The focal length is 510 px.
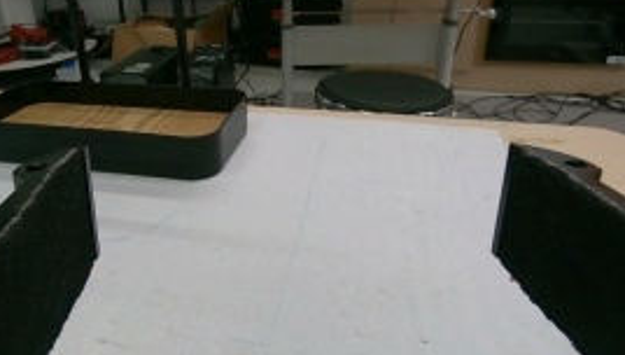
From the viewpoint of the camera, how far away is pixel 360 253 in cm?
25.3

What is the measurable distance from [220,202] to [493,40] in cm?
242.9

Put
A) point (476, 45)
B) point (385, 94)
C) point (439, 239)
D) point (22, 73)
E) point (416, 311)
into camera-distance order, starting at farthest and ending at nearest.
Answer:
point (476, 45)
point (22, 73)
point (385, 94)
point (439, 239)
point (416, 311)

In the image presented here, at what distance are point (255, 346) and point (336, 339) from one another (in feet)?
0.104

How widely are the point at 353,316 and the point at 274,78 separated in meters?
2.573

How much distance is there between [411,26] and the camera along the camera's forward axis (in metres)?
1.873

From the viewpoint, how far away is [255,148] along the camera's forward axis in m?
0.356

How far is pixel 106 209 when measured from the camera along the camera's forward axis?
278 mm

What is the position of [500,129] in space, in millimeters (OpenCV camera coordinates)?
(149, -39, 432)

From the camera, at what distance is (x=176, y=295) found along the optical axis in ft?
0.719

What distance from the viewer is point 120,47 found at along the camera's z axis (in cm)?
255.2

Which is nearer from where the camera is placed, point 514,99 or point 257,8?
point 514,99

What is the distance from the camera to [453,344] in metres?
0.203

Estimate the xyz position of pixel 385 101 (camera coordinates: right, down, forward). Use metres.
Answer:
(0.156, -0.166, 1.131)

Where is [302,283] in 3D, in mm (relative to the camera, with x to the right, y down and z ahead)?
(-5, 47, 231)

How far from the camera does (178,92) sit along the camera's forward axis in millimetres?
393

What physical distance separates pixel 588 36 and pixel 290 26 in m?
1.441

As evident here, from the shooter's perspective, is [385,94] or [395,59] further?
[395,59]

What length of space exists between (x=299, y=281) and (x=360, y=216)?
0.065m

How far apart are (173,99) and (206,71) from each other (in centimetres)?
140.0

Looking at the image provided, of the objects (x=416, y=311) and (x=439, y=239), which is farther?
(x=439, y=239)

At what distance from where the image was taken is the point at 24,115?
1.248 ft

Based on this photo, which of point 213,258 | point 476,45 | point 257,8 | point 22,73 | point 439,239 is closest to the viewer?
point 213,258
